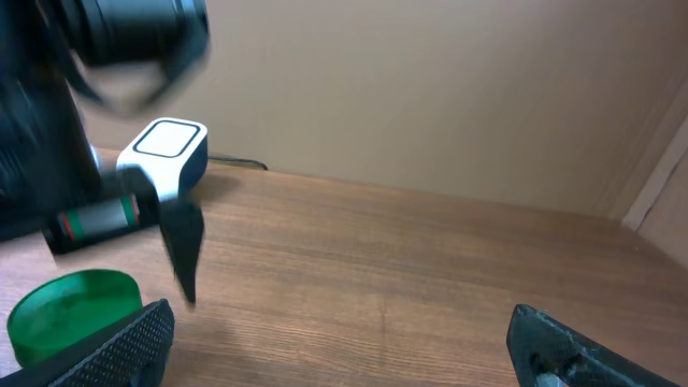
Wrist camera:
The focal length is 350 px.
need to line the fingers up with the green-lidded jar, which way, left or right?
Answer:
Left.
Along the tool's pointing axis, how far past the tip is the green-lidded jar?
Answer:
Something like 9.5cm.
